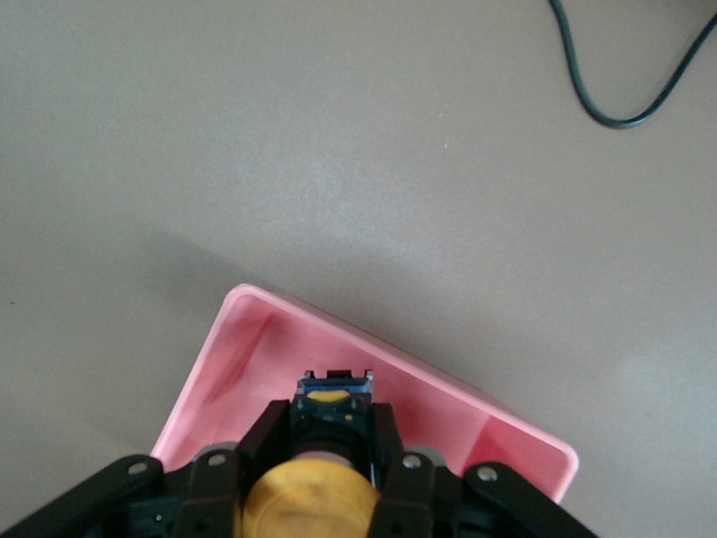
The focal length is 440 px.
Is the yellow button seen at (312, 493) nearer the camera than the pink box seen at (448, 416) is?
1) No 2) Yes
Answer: 2
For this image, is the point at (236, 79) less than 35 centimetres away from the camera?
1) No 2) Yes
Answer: 2
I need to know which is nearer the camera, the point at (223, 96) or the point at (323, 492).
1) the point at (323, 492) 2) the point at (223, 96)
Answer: 1
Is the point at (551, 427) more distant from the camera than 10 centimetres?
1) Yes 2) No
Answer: 1
